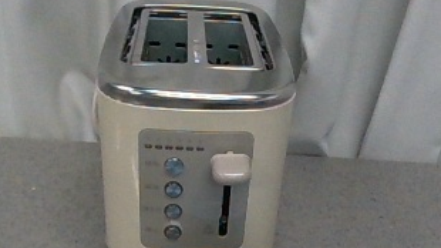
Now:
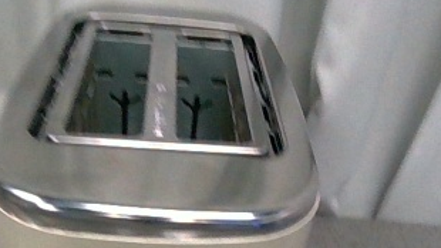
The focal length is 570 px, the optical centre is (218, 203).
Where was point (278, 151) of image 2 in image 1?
[269, 69]
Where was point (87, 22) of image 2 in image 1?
[143, 7]
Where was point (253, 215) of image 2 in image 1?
[254, 96]
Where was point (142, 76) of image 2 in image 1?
[181, 44]
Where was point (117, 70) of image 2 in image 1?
[163, 41]
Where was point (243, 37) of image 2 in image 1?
[249, 14]
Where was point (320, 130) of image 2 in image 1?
[308, 83]
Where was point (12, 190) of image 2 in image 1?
[115, 86]
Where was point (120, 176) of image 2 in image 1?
[176, 78]
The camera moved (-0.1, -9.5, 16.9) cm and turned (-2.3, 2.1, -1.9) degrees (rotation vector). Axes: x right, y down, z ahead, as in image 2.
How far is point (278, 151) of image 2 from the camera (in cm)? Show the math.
In image 1: (269, 69)
Lens distortion: small
Corrected for the turn = (269, 69) rotated by (2.3, -2.1, 1.9) degrees = (253, 46)
Shift in y = 46 - 151 = -105 px
Pixels from centre = 46 - 203 = -157 px
Depth = (focal length * move down - pixels from centre * move ahead) / shift = (570 * (-9.5) - (-157) * 16.9) / (-105) = (-5415 - (-2653.3)) / (-105) = -2761.7 / (-105) = 26.3 cm
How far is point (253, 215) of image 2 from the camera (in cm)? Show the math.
In image 1: (254, 96)
Lens distortion: small
Corrected for the turn = (254, 96) rotated by (2.3, -2.1, 1.9) degrees = (237, 73)
Shift in y = 73 - 215 = -142 px
Pixels from centre = 73 - 203 = -130 px
Depth = (focal length * move down - pixels from centre * move ahead) / shift = (570 * (-9.5) - (-130) * 16.9) / (-142) = (-5415 - (-2197)) / (-142) = -3218 / (-142) = 22.7 cm
